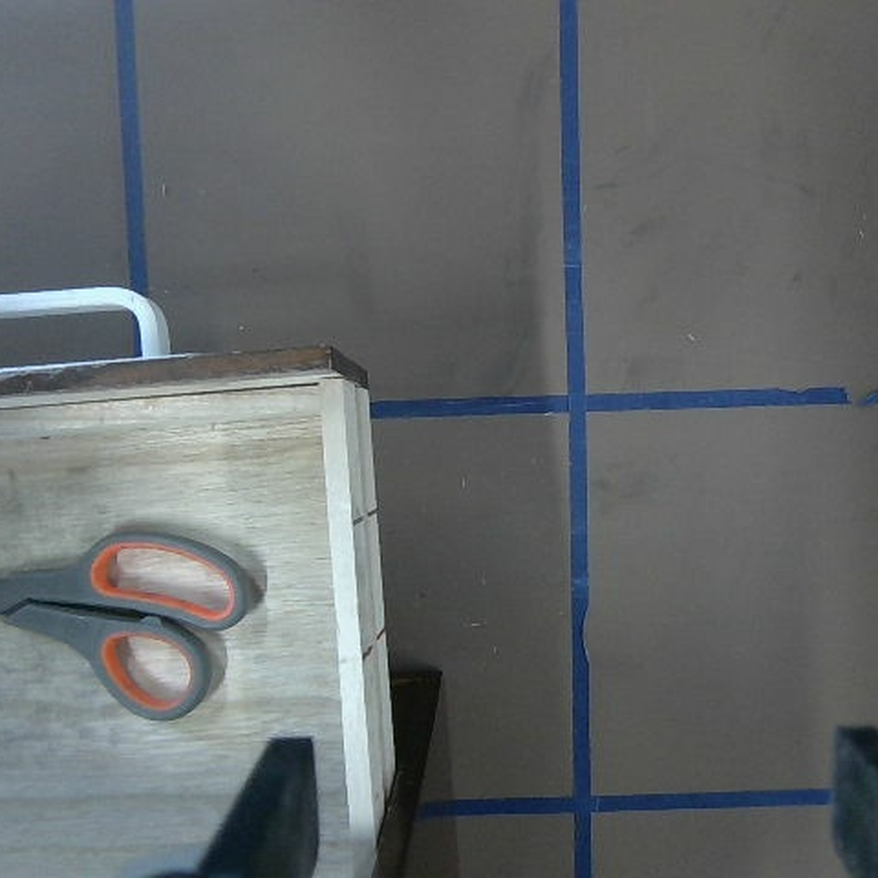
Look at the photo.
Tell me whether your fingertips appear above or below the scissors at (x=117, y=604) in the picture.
Below.
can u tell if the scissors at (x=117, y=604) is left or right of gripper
Left.
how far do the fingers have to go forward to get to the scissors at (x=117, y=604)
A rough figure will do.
20 centimetres.
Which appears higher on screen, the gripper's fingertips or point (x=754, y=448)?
Point (x=754, y=448).
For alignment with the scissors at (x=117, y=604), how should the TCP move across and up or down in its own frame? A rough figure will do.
18 centimetres to the left, 3 centimetres down.
